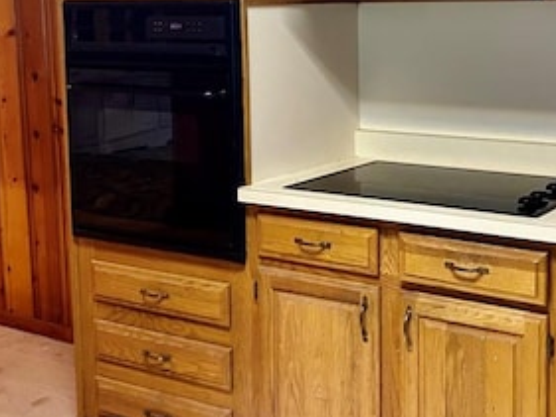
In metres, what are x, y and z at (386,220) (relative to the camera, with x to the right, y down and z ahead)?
(0.28, 0.03, 2.44)

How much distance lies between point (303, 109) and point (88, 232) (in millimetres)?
794

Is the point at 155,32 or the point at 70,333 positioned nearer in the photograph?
the point at 155,32

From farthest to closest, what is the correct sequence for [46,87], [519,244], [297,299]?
[46,87] > [297,299] > [519,244]

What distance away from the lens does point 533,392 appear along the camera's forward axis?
230 centimetres

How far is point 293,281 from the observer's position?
2684 mm

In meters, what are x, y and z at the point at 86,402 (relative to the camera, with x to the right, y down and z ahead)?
(-0.62, 0.62, 3.25)

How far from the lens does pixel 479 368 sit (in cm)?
238

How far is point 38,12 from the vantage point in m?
3.89

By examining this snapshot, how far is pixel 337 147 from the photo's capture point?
3.09 metres

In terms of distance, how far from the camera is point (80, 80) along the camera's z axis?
2.98m

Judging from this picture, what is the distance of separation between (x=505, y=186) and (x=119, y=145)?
1.17 meters

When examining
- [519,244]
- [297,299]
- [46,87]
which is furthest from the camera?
[46,87]

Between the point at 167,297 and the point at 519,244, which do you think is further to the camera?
the point at 167,297

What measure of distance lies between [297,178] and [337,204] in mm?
333

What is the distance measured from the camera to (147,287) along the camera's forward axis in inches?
118

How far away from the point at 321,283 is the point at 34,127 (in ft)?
6.19

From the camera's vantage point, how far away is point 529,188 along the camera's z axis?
261 centimetres

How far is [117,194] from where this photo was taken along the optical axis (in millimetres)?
2993

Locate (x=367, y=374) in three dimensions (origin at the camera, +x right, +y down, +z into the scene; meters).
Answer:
(0.24, 0.44, 2.59)

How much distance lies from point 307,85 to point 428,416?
105cm

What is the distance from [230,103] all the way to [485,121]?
814mm

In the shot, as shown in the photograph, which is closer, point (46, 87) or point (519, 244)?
point (519, 244)
